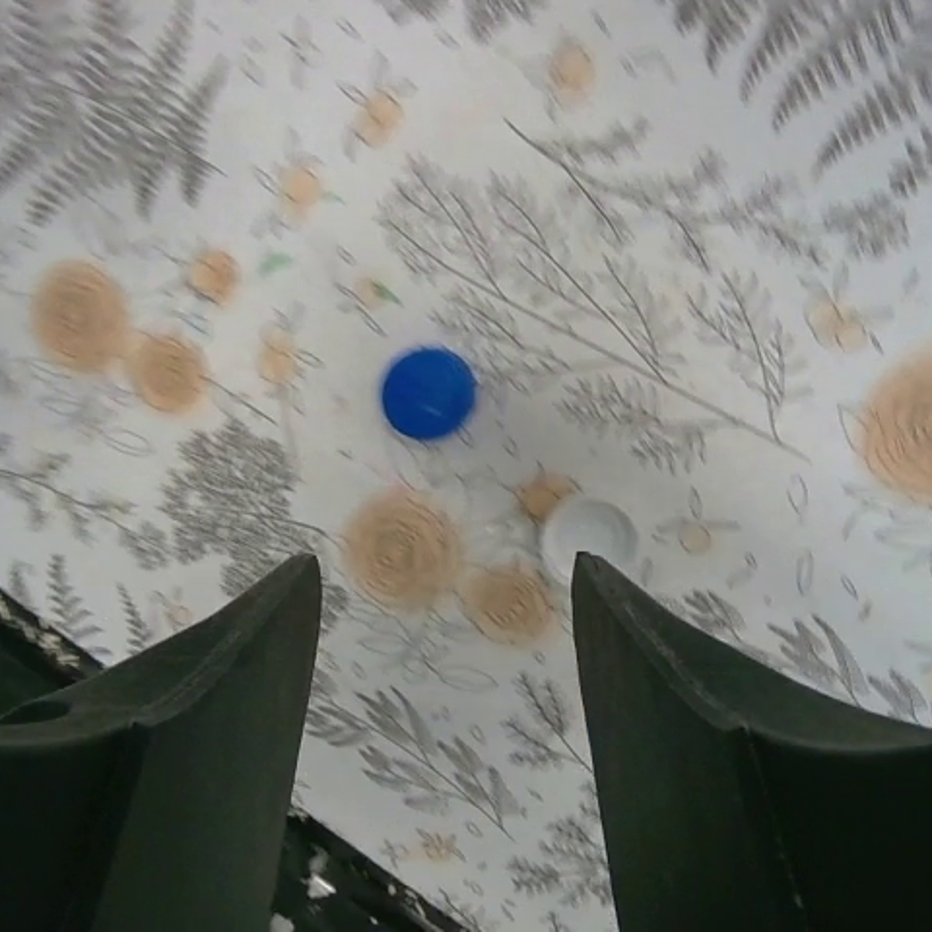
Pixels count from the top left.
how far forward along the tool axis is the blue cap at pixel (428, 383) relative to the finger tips 9.6 cm.
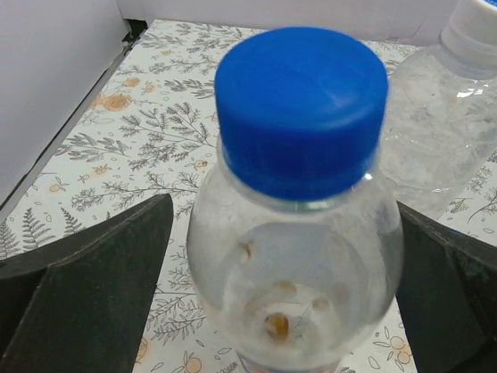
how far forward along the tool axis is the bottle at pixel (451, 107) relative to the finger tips 3.7 cm.
